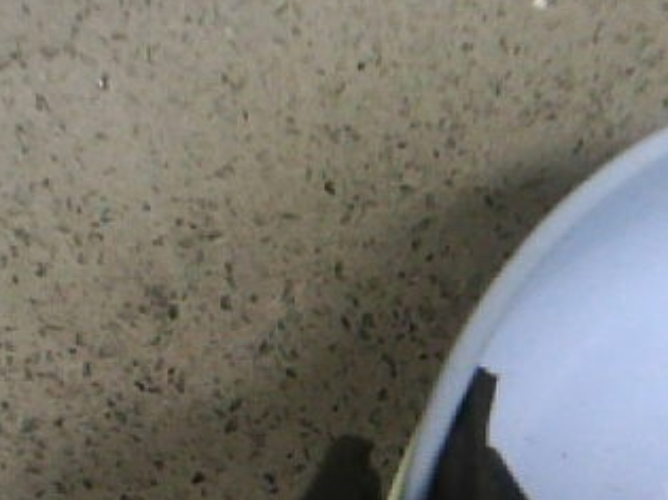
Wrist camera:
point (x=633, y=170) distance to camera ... 140 mm.
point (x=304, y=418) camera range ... 204 mm.
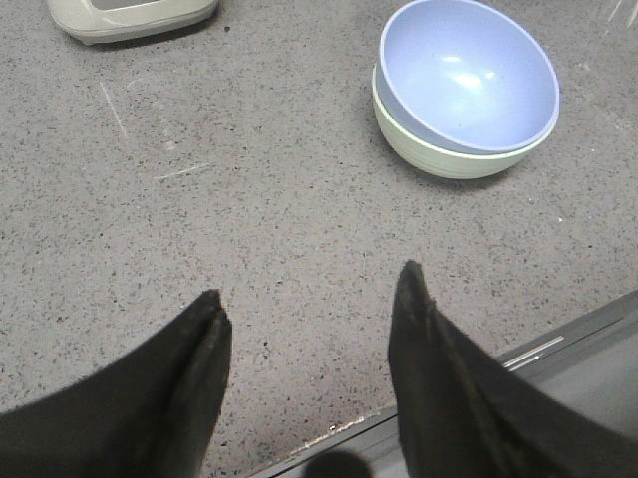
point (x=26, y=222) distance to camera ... 341 mm.
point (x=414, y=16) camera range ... 369 mm.
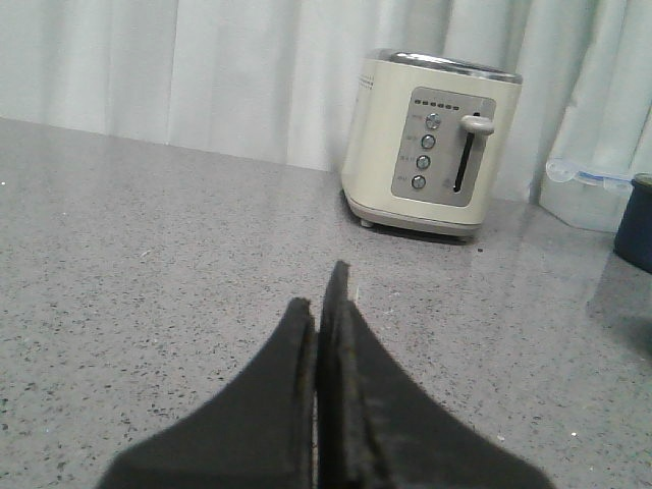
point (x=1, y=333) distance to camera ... 270 mm.
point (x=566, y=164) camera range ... 734 mm.
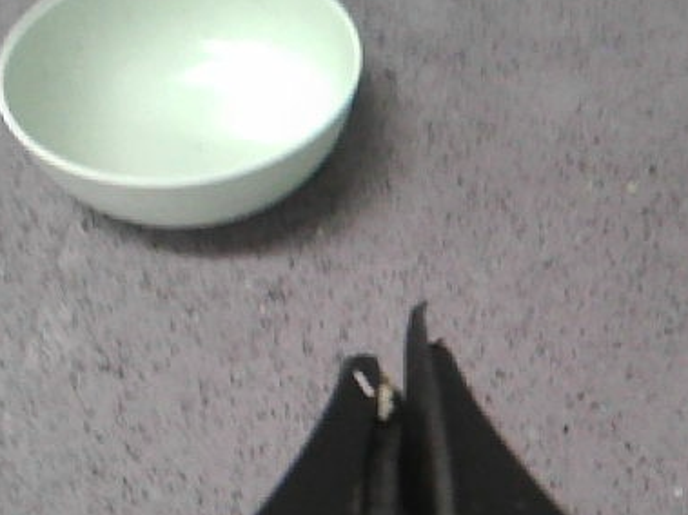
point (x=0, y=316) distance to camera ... 325 mm.
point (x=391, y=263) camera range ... 331 mm.
